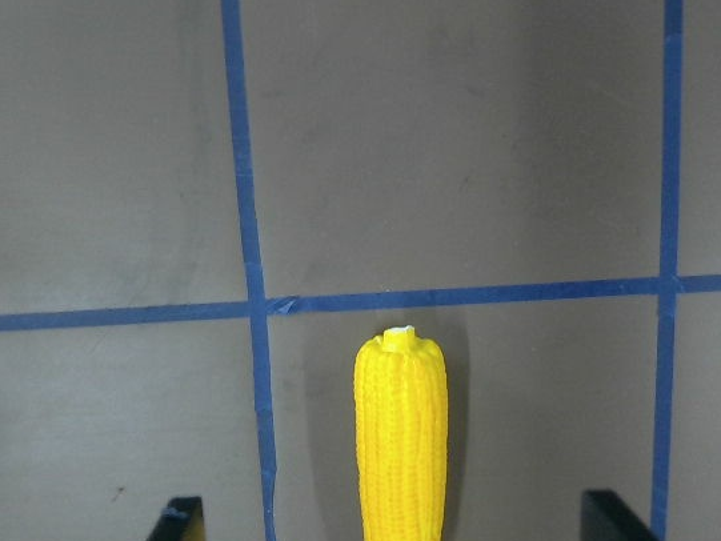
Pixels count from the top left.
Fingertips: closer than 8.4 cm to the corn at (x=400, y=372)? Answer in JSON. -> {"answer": false}
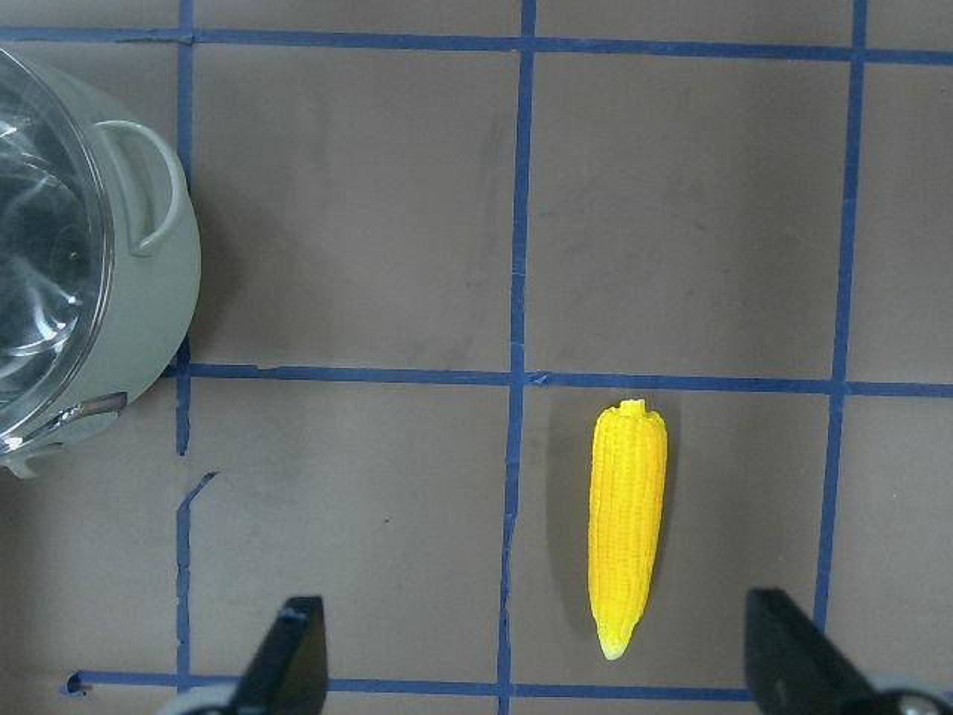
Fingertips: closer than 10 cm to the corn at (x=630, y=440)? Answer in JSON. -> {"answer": false}
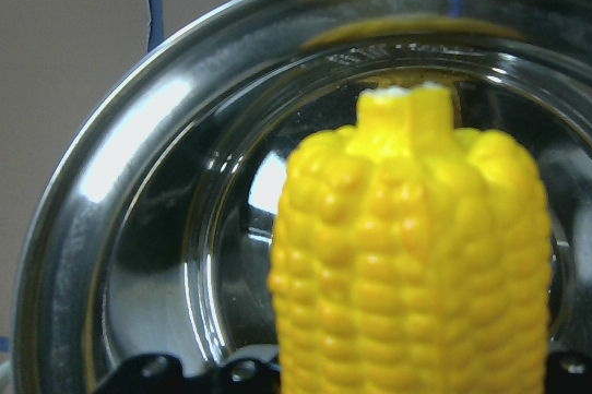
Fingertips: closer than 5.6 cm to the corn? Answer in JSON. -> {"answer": false}
